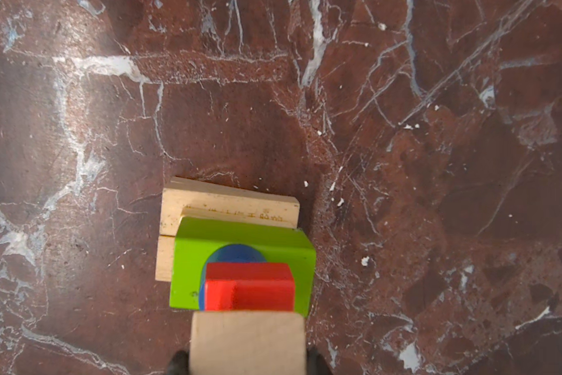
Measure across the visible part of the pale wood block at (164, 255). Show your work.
Physical size ≈ 2.4 cm
Edges: (162, 280), (167, 236)
Size in the image = sqrt((167 - 162)^2 + (280 - 236)^2) = 44 px
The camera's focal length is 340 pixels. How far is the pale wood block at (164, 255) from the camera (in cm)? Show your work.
Depth = focal length * physical size / size in the image = 340 * 2.4 / 44 = 18.5 cm
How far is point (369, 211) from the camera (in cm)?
22.1
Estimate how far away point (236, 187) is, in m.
0.214
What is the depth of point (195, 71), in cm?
20.0
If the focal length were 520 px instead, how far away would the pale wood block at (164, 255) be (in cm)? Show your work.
Depth = focal length * physical size / size in the image = 520 * 2.4 / 44 = 28.4 cm
